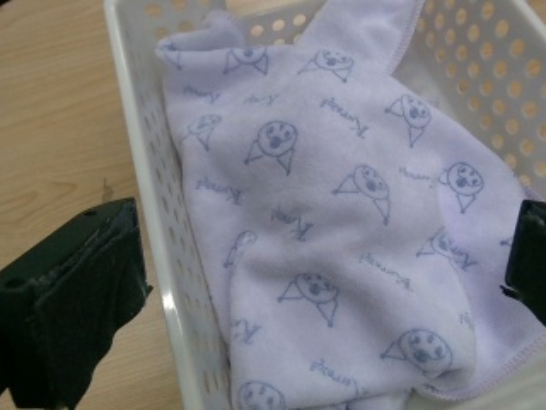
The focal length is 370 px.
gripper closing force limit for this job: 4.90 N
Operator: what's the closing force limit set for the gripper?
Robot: the gripper's closing force limit is 4.90 N.
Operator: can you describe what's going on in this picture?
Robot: a pale lilac cloth printed with blue cartoon animal faces and lettering lies crumpled in a white plastic basket with holes in its sides. the basket is on a light wood-look surface. dark gripper fingers show at the left and right edges.
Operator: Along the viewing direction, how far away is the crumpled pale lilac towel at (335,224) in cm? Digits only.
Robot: 16.1
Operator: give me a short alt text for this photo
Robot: a soft lilac cloth with a blue cartoon face print bunched up in a white perforated basket between two black gripper fingers.
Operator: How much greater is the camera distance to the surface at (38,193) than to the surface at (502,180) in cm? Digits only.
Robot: 4.7
